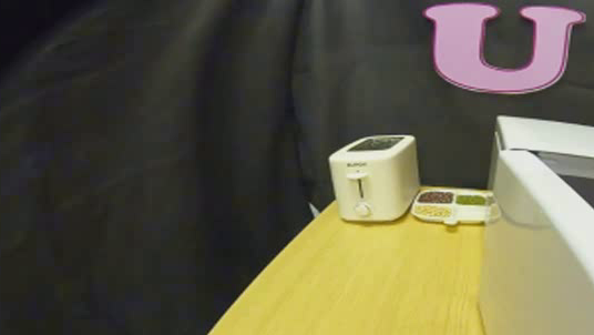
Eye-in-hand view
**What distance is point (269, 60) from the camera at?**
74.9cm

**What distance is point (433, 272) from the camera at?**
43.6cm

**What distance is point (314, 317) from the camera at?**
39.5cm

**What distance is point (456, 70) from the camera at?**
66.0cm

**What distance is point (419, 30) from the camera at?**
67.7cm

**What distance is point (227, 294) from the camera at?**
70.4cm

